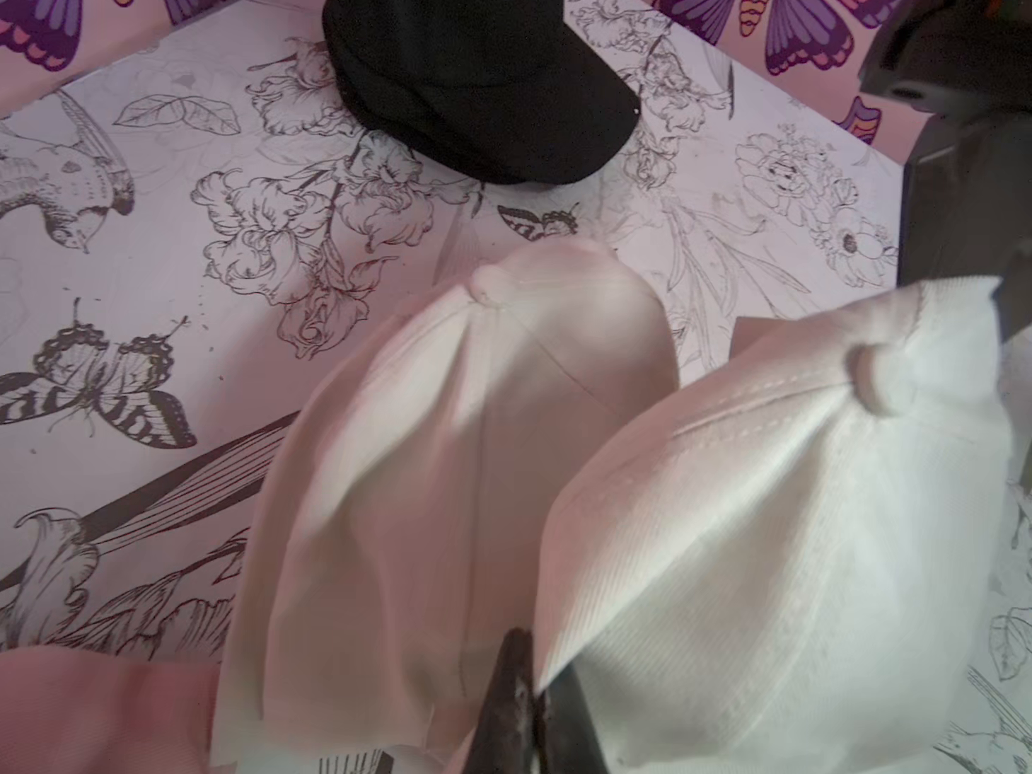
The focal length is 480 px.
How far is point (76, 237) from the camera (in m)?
0.248
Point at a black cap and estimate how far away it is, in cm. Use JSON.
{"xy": [462, 66], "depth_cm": 29.7}
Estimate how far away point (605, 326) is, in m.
0.160
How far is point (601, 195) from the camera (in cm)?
36.8
